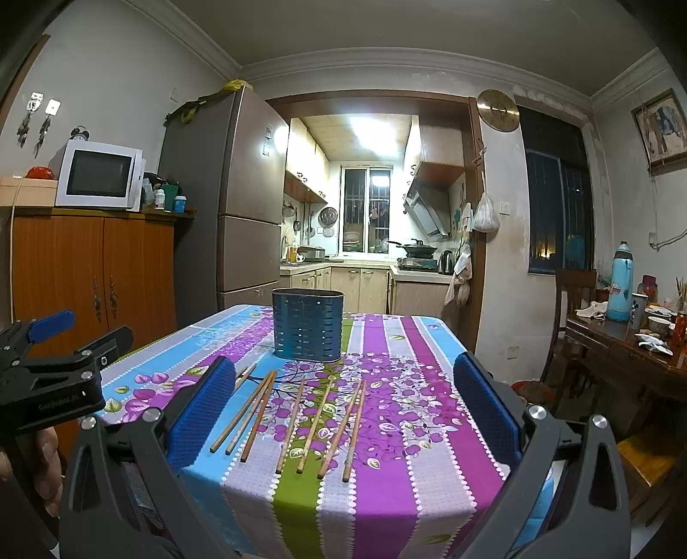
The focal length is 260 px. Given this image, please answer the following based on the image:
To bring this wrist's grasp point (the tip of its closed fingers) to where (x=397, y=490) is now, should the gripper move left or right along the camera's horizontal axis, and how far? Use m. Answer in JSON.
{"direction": "right", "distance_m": 0.052}

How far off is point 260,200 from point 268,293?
1.713 ft

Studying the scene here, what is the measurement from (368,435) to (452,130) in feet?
7.04

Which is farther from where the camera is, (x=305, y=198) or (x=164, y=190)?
(x=305, y=198)

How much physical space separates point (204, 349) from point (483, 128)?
1985 millimetres

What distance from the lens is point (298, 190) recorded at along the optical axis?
2.93 metres

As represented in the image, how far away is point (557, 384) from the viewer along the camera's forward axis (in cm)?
136.9

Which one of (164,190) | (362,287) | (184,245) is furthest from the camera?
(362,287)

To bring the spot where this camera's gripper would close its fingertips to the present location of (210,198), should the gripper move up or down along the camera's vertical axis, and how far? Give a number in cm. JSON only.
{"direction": "up", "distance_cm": 44.0}

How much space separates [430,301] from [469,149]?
3.816 ft

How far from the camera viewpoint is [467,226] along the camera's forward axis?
5.228 feet

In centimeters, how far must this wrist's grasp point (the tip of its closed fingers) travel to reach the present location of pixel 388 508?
18.8

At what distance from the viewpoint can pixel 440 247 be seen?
2.61m

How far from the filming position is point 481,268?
1.54m

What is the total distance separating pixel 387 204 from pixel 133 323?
3635 millimetres

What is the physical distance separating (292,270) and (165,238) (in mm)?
1159

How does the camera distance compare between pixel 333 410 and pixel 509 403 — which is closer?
pixel 509 403

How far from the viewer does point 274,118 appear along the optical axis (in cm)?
129.0

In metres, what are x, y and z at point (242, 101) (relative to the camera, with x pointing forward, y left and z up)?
(0.991, 0.501, 0.892)

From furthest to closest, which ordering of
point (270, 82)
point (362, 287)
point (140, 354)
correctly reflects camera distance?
point (362, 287) → point (270, 82) → point (140, 354)

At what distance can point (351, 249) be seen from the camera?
3.95 meters

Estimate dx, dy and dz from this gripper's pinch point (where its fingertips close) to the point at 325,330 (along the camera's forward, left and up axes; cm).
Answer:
(38.8, 3.9, -5.5)

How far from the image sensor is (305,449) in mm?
263

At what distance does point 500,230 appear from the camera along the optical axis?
4.866 feet

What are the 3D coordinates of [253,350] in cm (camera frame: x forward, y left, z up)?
(56.1, 20.6, -14.9)

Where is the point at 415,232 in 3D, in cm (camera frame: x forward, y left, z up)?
(364.5, -101.8, 74.5)

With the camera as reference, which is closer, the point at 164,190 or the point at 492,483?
the point at 492,483
